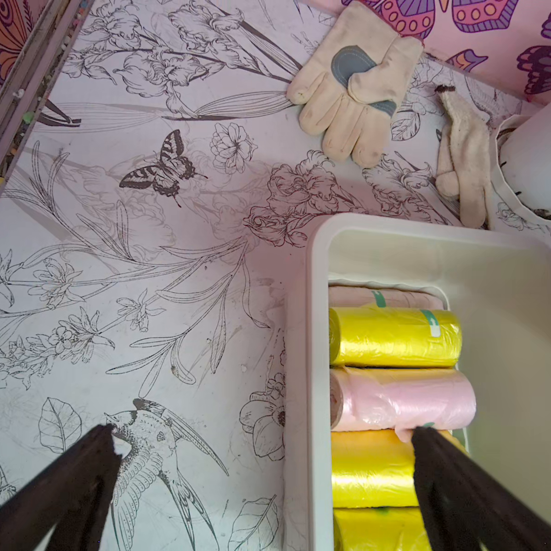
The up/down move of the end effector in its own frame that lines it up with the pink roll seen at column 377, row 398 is 10.7 centimetres down.
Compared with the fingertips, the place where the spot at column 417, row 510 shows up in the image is lower.
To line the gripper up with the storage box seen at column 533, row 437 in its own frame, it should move 21.4 centimetres to the right and 13.5 centimetres down.
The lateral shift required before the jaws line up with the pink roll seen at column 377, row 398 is 8.8 centimetres to the right.
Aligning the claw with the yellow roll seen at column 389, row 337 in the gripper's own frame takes 10.4 centimetres to the right and 7.8 centimetres down.
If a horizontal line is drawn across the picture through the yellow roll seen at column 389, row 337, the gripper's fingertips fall below it.
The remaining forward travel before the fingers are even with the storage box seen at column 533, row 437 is 10.2 centimetres.
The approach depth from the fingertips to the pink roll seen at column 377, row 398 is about 11.2 centimetres.
